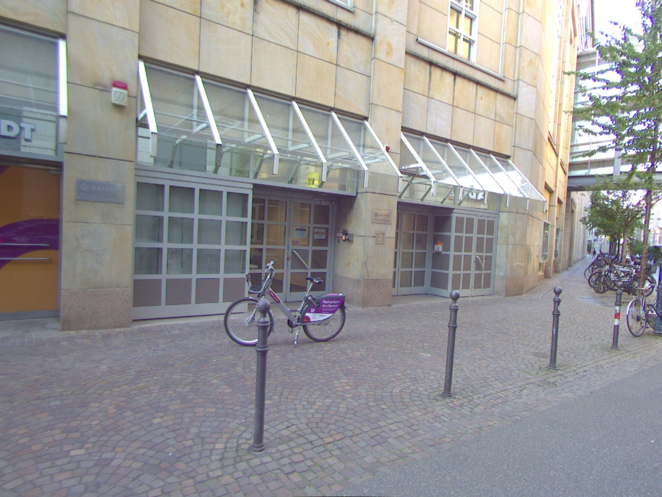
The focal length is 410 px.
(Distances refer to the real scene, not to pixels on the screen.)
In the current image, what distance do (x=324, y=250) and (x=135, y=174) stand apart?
4289 millimetres

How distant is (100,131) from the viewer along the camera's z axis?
19.1ft

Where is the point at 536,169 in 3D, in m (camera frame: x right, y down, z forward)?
(6.97, -2.58, 13.53)

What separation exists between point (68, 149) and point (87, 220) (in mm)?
932

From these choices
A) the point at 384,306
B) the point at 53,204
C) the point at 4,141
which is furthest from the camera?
the point at 384,306

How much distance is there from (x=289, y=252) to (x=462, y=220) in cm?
495

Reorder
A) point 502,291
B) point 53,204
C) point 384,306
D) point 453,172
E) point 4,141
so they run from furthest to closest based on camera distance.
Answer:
point 502,291, point 453,172, point 384,306, point 53,204, point 4,141

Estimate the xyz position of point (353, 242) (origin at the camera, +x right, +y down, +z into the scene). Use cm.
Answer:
(50, -13, 882)

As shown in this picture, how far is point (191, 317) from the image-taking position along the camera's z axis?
697cm

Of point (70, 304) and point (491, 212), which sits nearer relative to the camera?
point (70, 304)

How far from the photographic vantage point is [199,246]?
7189 mm

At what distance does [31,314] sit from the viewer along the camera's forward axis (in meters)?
6.36

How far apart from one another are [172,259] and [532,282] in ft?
41.1

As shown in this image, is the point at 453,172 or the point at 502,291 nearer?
the point at 453,172

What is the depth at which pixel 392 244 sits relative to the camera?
10.7 metres

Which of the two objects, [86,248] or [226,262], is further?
[226,262]

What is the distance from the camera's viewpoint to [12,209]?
20.4ft

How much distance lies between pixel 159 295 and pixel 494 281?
30.1 ft

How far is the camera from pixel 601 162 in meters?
23.9

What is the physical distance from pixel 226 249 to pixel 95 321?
7.74 ft

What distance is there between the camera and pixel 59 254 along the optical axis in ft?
18.6

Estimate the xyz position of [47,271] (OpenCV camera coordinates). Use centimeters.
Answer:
(-437, 34, 647)

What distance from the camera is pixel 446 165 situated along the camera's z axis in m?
10.4
